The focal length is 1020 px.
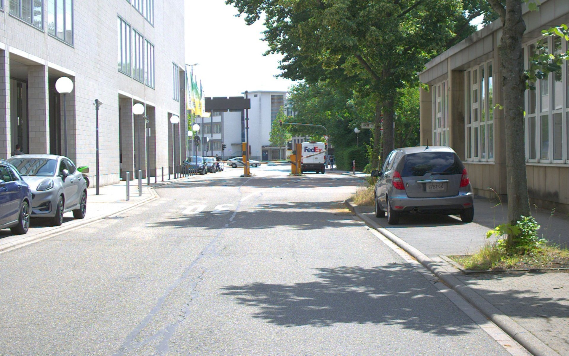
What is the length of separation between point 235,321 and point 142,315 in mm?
991

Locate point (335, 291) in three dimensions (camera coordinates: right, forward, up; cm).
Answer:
(59, 1137, -130)

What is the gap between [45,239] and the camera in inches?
742

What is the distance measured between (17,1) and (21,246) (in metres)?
17.1

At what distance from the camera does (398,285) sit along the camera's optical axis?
11715 mm

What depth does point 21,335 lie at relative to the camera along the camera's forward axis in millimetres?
8638

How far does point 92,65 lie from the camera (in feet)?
146

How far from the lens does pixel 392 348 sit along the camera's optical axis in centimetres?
809

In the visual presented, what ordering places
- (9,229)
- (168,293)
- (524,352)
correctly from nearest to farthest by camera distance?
(524,352)
(168,293)
(9,229)

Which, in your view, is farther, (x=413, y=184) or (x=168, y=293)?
(x=413, y=184)

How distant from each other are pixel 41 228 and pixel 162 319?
12.6 meters

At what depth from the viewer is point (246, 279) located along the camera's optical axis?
40.1 ft

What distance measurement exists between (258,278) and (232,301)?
192 centimetres

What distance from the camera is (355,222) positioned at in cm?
2277

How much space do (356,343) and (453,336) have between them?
875 millimetres

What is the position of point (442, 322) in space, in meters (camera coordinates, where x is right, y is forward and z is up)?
(1.43, 9.11, -1.32)

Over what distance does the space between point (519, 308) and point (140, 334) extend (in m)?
3.70

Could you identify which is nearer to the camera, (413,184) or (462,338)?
(462,338)

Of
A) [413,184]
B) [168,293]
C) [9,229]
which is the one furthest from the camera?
[413,184]

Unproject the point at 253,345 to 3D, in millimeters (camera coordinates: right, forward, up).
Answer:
(-232, 8103, -1355)

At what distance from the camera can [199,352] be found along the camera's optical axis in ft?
25.7

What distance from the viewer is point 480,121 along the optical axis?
33934 mm

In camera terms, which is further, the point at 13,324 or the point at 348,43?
the point at 348,43
